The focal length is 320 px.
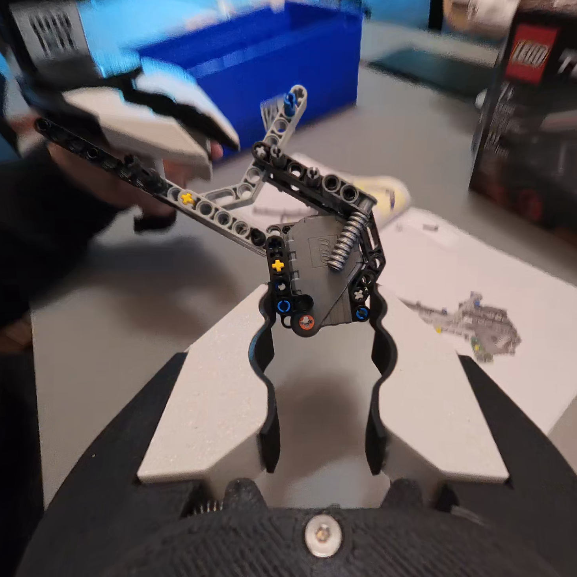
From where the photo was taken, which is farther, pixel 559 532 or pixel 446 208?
pixel 446 208

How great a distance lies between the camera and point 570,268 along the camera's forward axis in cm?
23.3

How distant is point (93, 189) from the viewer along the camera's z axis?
0.29 meters

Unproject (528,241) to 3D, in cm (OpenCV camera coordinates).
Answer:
(21.1, -4.0, 26.0)

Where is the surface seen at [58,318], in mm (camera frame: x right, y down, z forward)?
(-214, 31, 326)

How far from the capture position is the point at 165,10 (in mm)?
1122

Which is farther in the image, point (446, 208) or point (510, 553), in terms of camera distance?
point (446, 208)

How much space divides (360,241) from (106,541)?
12.0cm

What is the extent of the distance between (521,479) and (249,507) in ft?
0.17

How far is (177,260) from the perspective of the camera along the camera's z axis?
346 millimetres

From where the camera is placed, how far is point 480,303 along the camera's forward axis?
0.758 feet

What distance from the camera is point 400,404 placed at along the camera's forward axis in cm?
7.2

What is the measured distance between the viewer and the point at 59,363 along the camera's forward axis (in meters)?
0.29

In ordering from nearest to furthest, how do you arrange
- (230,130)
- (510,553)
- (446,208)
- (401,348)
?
1. (510,553)
2. (401,348)
3. (230,130)
4. (446,208)

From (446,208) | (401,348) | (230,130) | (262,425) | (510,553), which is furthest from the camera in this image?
(446,208)

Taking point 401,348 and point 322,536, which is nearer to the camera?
point 322,536

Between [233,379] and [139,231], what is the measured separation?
0.27 m

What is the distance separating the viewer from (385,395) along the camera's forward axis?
0.244 ft

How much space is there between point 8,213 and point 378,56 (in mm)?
617

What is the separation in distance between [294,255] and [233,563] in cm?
10.8

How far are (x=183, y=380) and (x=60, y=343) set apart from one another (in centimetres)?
28.1

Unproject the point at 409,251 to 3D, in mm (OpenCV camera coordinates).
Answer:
(110, -32, 279)

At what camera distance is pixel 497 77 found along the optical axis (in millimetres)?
249
